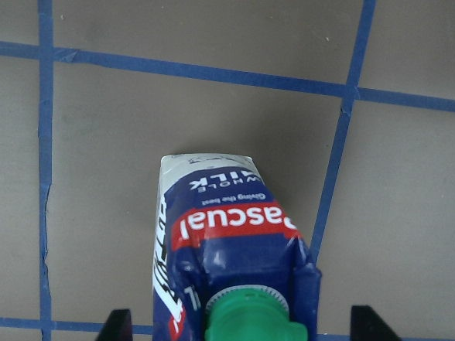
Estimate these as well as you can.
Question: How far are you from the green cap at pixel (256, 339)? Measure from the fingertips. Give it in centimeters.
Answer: 3.9 cm

